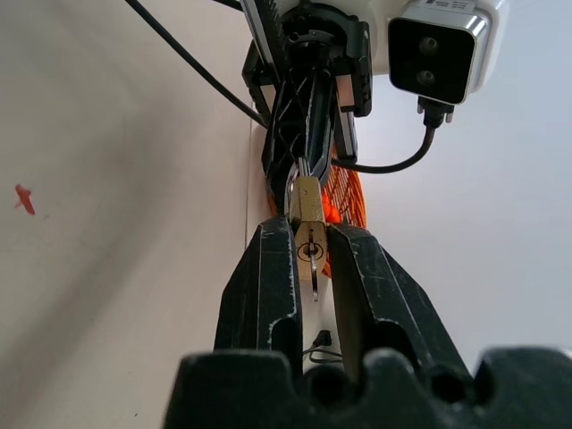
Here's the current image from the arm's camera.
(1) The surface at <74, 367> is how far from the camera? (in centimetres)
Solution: 18.6 centimetres
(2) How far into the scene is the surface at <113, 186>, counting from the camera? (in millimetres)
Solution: 236 millimetres
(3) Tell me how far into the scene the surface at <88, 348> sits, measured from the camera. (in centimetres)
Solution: 19.5 centimetres
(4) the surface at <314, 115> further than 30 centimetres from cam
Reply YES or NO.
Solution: NO
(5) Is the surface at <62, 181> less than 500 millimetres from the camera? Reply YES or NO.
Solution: YES
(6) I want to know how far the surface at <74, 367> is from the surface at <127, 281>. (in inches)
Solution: 2.3 inches
